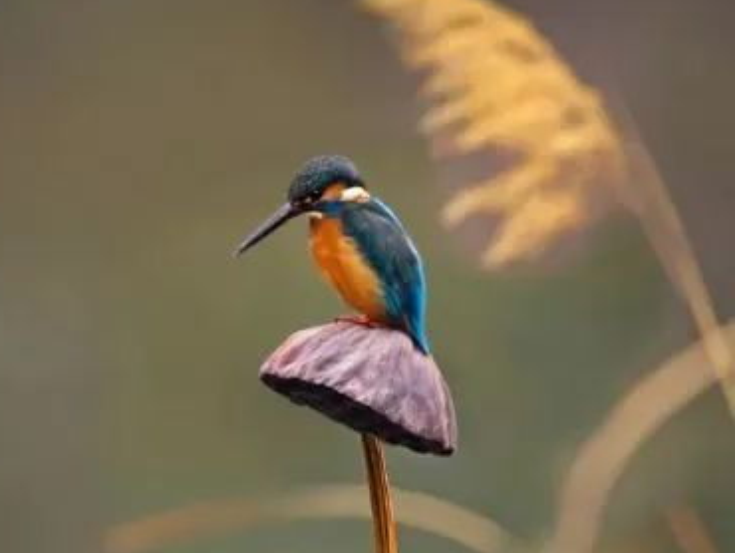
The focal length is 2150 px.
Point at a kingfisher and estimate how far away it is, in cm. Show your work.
Pixel: (356, 245)
Opposite edges: (296, 172), (428, 353)
Apparent span = sqrt((428 - 296)^2 + (353 - 172)^2) = 224 px
Physical span: about 11.5 cm
Distance = focal length * physical span / apparent span = 2150 * 11.5 / 224 = 110.4 cm
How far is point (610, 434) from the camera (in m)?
1.330
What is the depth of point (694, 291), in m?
1.333
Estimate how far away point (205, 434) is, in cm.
132.9
